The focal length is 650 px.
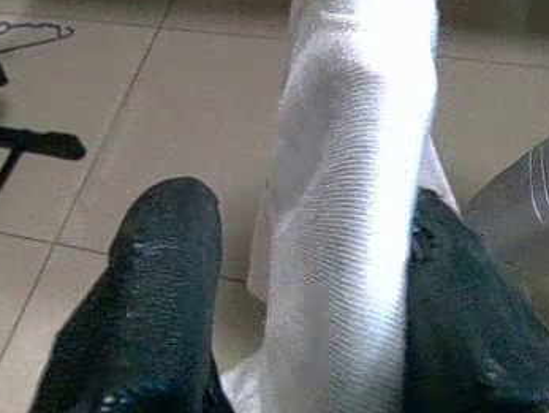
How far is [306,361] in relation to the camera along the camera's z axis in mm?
74

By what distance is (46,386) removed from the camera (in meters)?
0.06

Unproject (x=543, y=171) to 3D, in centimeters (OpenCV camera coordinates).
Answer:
(20.3, -2.7, 49.6)

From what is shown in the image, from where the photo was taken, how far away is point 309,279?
0.237ft

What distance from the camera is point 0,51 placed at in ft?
4.38

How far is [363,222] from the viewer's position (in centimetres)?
6.8

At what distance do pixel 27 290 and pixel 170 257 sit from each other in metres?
1.04

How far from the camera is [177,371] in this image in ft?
0.20

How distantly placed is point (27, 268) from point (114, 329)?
3.485 feet

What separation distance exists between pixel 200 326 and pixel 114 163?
1.12m

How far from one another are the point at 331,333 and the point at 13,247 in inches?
42.99

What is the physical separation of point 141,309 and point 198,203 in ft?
0.06

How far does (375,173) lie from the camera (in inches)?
2.96

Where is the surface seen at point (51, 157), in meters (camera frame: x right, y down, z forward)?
(-0.416, -0.090, 1.163)

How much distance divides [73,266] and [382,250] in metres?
1.04

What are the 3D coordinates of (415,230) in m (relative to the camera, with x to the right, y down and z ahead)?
(0.015, 0.003, 0.072)

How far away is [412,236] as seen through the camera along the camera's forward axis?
71 millimetres

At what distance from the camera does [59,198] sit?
3.649 ft
